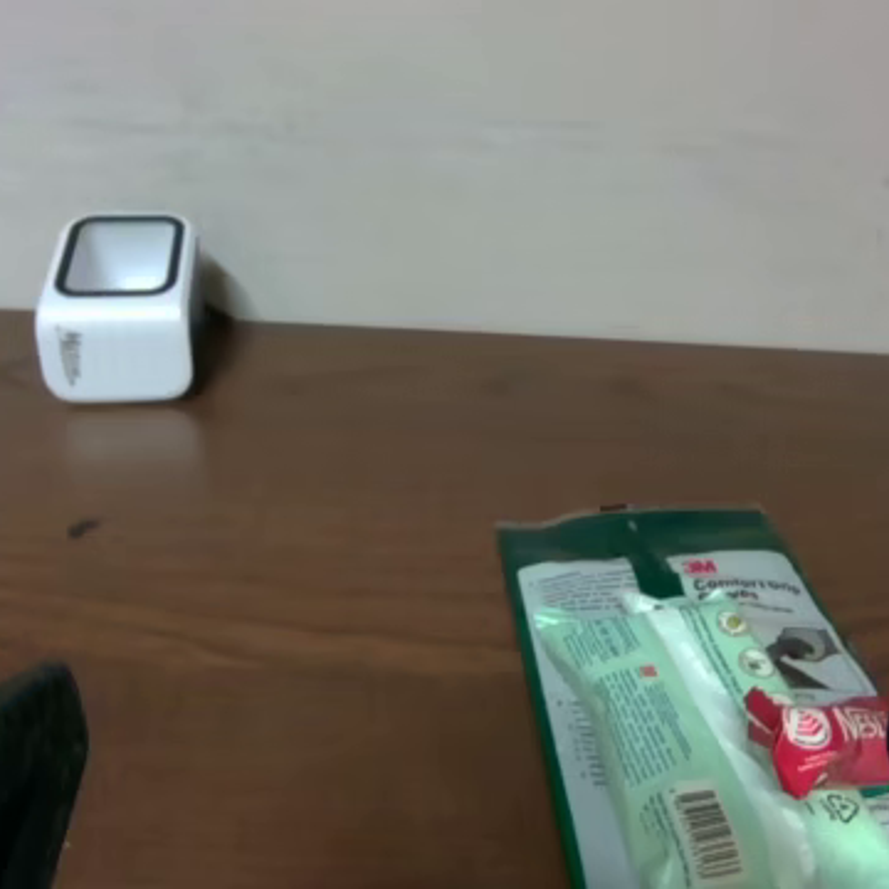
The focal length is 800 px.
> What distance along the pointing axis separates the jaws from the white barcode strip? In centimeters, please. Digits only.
8.7
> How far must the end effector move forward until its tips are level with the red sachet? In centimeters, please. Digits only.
10.4
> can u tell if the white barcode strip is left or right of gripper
right
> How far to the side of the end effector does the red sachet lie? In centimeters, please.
10.2 right
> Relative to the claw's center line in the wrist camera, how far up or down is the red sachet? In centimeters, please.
10.6 down
